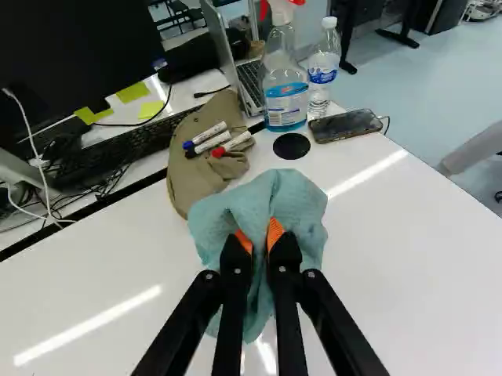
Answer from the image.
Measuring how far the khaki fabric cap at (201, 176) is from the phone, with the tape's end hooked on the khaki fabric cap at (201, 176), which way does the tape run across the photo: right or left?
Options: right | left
right

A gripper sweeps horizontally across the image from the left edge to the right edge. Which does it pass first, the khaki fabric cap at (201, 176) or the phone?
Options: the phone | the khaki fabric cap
the khaki fabric cap

